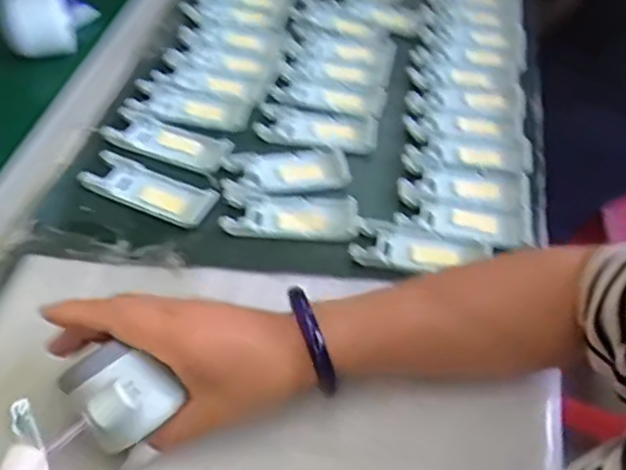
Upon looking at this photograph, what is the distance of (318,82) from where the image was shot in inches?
25.17

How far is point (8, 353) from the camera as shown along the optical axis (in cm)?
41.6

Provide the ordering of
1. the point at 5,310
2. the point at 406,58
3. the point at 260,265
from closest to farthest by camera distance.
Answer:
1. the point at 5,310
2. the point at 260,265
3. the point at 406,58

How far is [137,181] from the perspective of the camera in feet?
1.757

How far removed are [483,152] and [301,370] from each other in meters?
0.300

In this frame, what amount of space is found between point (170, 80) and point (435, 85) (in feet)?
0.855

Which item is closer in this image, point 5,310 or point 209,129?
point 5,310

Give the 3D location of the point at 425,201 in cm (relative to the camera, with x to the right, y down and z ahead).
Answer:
(9.3, -2.7, 53.1)

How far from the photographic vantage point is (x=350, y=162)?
56.8 centimetres

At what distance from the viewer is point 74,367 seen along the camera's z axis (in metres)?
0.363

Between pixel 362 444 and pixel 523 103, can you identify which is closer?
pixel 362 444

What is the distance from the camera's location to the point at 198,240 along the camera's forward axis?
19.85 inches

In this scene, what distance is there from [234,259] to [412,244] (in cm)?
14.0

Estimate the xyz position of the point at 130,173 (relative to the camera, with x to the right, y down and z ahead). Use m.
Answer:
(-0.154, -0.052, 0.540)

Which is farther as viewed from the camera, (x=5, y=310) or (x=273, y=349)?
(x=5, y=310)

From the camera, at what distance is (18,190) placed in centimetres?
52.1

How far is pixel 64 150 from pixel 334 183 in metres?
0.239

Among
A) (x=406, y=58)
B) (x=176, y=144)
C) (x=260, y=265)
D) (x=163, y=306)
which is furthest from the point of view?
(x=406, y=58)

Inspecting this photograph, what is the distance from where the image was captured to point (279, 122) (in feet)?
1.948

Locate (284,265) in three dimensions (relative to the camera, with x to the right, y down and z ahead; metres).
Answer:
(-0.023, 0.024, 0.509)

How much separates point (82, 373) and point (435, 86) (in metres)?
0.439

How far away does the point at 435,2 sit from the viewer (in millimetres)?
738

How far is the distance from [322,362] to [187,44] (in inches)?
16.60
